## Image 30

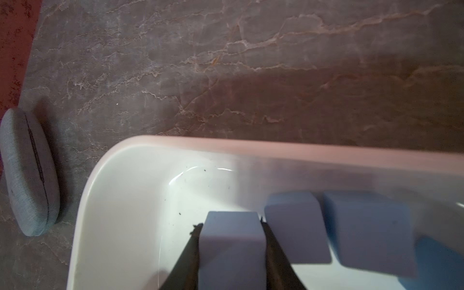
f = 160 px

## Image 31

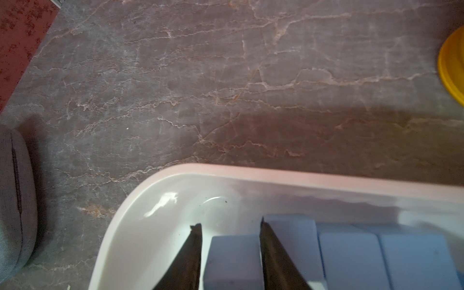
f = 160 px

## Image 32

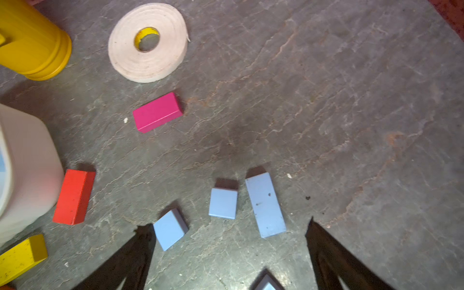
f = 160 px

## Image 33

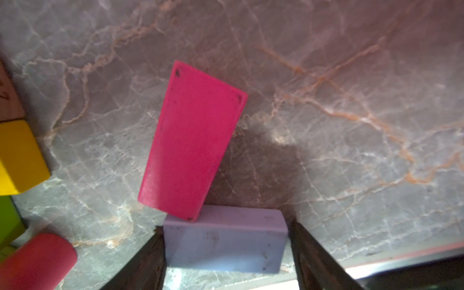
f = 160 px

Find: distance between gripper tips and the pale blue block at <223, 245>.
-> 0.015 m
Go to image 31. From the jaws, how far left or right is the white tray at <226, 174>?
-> Left by 0.002 m
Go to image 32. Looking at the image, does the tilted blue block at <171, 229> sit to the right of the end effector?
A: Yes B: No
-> B
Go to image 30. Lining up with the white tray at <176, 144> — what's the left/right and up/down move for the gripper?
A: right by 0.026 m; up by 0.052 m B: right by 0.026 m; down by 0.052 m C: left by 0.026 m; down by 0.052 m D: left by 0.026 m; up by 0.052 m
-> D
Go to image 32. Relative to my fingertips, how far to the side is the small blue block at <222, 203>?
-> Left by 0.009 m
